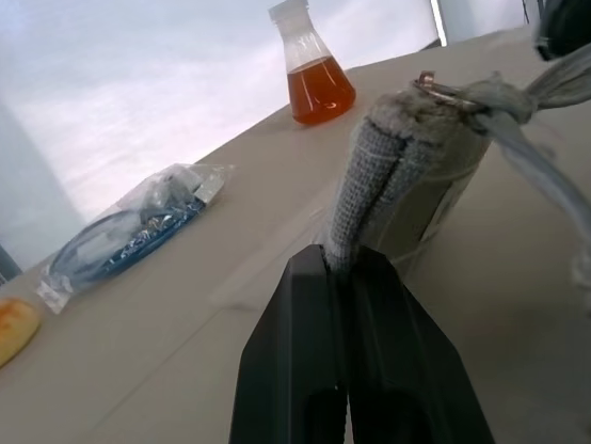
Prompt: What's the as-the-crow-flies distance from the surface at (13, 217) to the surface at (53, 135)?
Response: around 169 millimetres

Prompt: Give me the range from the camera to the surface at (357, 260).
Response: around 76 millimetres

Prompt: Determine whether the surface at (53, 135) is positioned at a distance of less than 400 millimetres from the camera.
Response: no

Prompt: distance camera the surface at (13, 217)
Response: around 757 millimetres

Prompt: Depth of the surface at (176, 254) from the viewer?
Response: around 454 millimetres

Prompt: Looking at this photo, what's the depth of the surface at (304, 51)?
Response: around 611 millimetres

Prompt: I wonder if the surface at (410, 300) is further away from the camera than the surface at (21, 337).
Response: no

